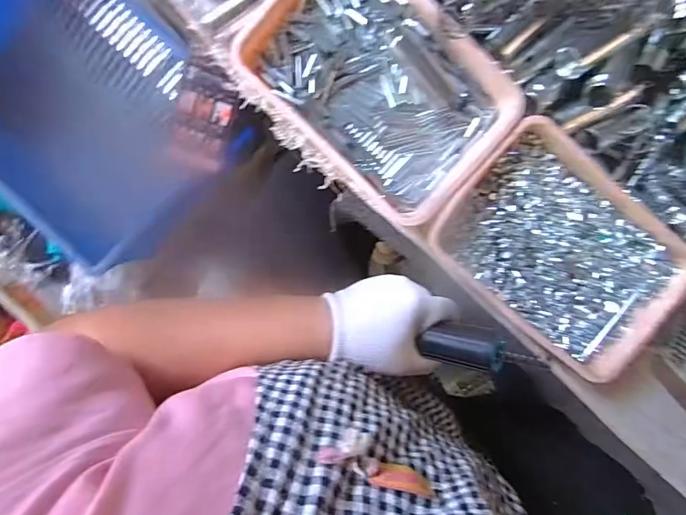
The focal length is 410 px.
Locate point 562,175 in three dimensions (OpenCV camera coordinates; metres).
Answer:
(0.187, -0.070, 0.337)

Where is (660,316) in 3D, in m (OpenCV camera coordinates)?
(0.266, 0.049, 0.327)

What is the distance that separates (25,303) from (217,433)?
66.7 centimetres

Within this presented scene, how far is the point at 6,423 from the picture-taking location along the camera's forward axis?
0.19 meters

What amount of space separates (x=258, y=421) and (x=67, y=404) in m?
0.09

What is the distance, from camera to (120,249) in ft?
1.78

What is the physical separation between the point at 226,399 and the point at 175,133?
1.275 feet

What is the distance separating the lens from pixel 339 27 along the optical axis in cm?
32.4

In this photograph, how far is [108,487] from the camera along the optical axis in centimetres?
16.0

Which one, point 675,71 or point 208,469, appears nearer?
point 208,469

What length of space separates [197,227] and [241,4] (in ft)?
0.92

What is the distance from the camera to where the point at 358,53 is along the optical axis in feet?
1.09

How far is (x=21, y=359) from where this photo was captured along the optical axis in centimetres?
23.8

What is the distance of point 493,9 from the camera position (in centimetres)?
30.6

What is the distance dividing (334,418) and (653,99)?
370mm

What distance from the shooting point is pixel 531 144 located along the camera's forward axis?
33.3cm

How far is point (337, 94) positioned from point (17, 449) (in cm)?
30.2

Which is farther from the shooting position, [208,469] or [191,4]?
[191,4]

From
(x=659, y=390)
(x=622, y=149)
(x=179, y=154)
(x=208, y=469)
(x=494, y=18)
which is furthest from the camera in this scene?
(x=179, y=154)

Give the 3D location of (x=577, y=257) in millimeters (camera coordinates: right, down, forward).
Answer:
(205, 0, 345)

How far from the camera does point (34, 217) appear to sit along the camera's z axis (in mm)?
560

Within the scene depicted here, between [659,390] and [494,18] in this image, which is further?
[659,390]

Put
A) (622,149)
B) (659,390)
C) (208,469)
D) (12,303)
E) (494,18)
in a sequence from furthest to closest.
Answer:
1. (12,303)
2. (659,390)
3. (622,149)
4. (494,18)
5. (208,469)
